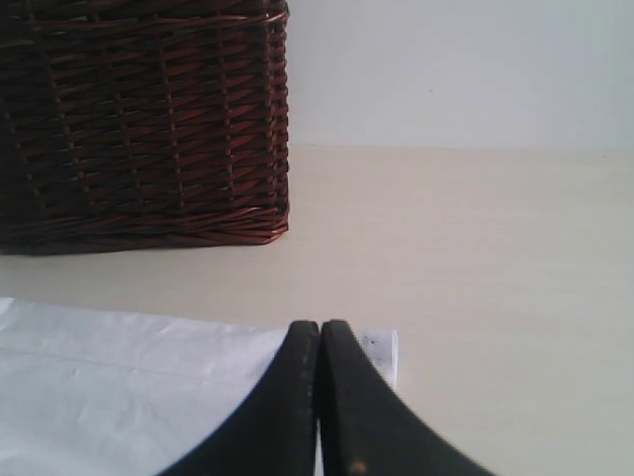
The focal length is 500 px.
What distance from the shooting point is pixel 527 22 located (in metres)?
0.567

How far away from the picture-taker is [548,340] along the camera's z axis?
379mm

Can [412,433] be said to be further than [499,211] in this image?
No

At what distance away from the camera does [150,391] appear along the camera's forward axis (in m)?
0.338

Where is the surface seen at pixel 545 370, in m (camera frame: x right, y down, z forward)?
(0.160, 0.093, 0.356)

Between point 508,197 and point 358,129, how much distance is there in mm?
215

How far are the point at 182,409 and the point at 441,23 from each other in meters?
0.497

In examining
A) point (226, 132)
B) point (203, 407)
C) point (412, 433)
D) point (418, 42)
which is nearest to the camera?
point (412, 433)

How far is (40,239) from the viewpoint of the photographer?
1.509ft

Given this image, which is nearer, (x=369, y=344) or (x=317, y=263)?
(x=369, y=344)

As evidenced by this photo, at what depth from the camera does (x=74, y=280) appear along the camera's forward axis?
0.436 metres

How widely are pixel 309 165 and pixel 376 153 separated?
0.096 metres

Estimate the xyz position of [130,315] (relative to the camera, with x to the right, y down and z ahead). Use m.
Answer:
(-0.148, 0.061, 0.400)

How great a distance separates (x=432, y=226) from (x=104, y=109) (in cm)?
32.3

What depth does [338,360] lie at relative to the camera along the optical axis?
9.6 cm

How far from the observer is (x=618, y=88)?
1.976 ft

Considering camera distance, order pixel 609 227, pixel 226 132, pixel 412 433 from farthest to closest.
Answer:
pixel 609 227, pixel 226 132, pixel 412 433

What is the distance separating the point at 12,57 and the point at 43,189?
113 millimetres

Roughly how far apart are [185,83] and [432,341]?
276 mm

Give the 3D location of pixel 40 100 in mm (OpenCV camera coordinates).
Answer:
(-213, -106, 383)

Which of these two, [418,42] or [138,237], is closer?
[138,237]

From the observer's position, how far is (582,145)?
0.652m

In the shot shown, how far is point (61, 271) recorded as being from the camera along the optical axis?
44.7 centimetres
